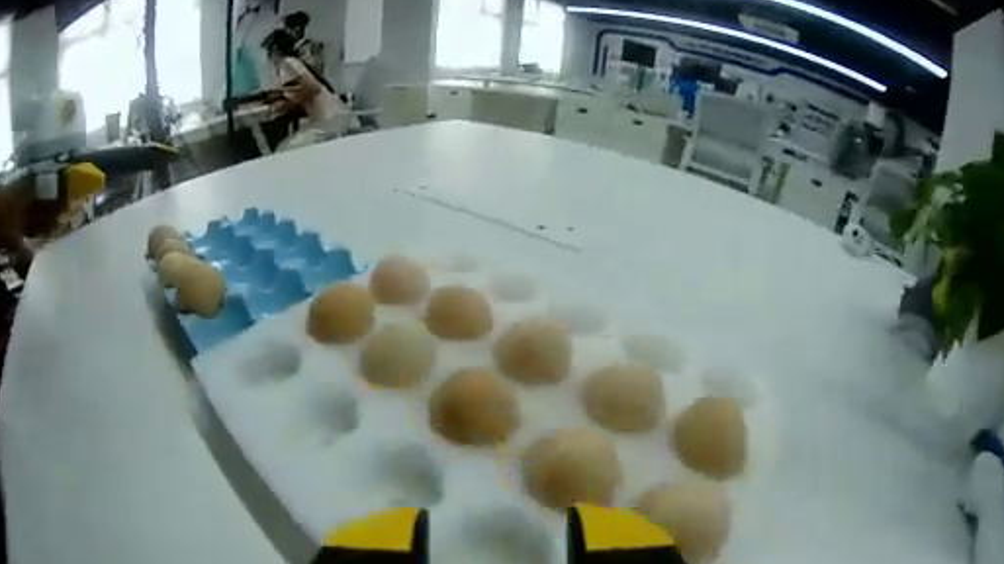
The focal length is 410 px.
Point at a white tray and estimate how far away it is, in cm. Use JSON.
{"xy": [343, 449], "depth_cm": 16.2}
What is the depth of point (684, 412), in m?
0.177
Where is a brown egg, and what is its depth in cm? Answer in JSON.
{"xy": [474, 410], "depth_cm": 17.0}
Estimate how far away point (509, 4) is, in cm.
509.1
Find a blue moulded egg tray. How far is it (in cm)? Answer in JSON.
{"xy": [273, 263], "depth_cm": 29.2}
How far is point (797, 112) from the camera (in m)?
5.099
